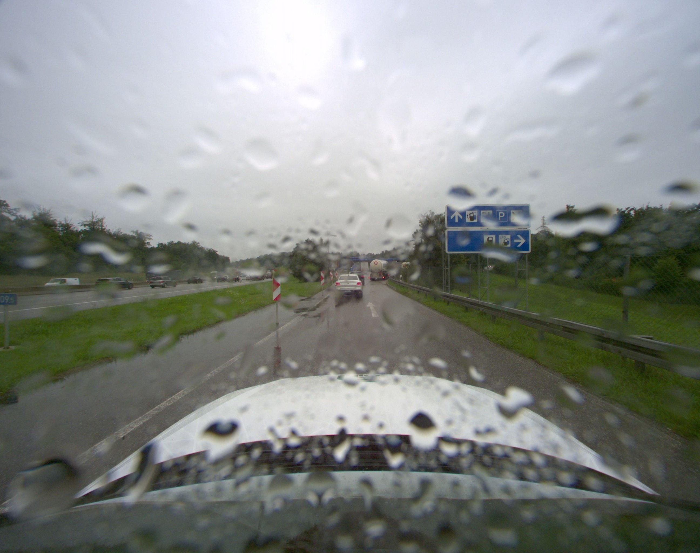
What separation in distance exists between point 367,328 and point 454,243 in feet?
28.8

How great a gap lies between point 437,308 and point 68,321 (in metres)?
12.7

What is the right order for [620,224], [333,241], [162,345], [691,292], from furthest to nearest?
1. [620,224]
2. [691,292]
3. [333,241]
4. [162,345]

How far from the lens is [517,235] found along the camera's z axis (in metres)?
13.8

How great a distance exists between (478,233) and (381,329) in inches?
372

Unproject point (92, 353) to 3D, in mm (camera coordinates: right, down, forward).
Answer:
(-5012, 1485, 5007)

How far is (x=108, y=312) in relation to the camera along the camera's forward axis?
985 cm

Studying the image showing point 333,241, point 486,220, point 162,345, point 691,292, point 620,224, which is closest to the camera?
point 162,345

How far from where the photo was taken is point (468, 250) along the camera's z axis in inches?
548

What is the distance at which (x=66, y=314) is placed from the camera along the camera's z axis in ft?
28.9

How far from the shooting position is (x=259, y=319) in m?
8.23

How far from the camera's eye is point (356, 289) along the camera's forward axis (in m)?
15.7

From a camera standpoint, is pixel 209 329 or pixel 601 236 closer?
pixel 209 329

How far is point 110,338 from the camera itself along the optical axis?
6.30 meters

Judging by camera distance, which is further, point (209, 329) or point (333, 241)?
point (333, 241)

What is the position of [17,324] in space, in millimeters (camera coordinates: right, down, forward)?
(-9195, 1320, 7133)

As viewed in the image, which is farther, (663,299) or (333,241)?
(663,299)

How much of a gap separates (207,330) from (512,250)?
47.4 feet

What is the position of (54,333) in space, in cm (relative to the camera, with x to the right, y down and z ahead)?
(-764, 148, 667)

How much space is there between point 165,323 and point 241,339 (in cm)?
269

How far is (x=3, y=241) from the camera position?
6568 cm

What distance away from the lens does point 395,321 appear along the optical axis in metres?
8.48

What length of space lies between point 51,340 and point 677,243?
8983 centimetres
